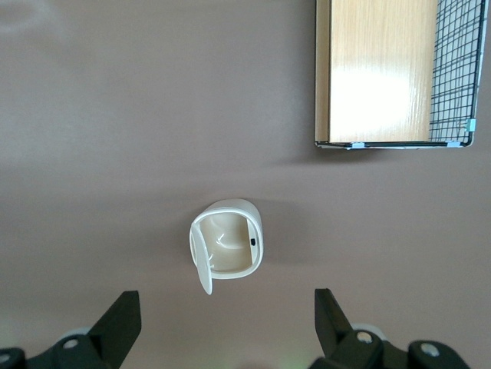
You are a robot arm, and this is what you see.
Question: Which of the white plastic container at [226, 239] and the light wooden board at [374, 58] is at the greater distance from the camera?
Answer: white plastic container

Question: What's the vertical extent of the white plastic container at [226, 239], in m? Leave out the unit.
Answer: 0.190

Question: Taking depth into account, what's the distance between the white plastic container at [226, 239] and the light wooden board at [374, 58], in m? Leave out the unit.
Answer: 0.417

